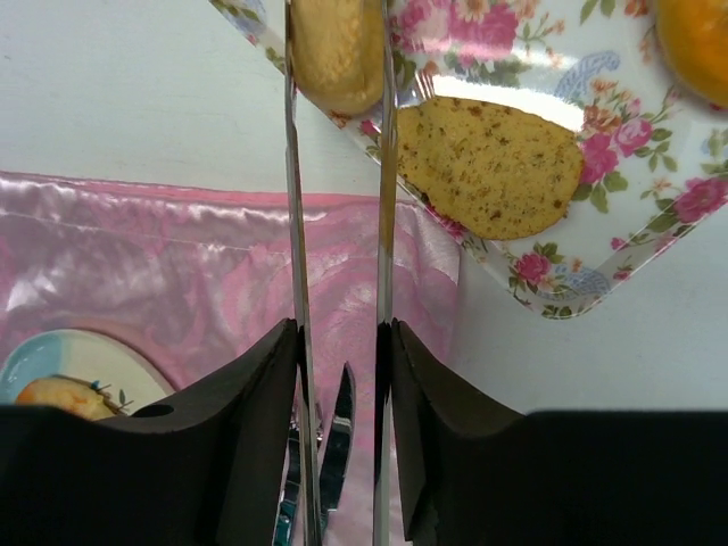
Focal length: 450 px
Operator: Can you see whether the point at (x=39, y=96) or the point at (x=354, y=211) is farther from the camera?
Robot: The point at (x=39, y=96).
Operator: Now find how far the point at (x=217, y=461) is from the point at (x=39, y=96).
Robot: 35.7 cm.
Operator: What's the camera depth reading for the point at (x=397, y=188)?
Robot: 24.7 cm.
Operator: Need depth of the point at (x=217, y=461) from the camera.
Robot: 6.7 cm.
